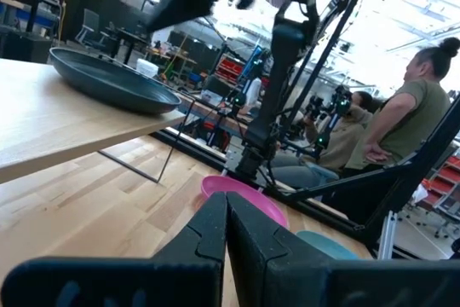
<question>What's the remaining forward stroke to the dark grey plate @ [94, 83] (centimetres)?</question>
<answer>That'd be 23.6 centimeters.</answer>
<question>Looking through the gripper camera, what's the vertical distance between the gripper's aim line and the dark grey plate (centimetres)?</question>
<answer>Just 2.4 centimeters up.</answer>
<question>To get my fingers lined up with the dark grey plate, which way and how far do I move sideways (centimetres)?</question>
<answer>13.9 centimeters left, more or less.</answer>
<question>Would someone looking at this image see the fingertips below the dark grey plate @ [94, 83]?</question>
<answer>Yes.</answer>
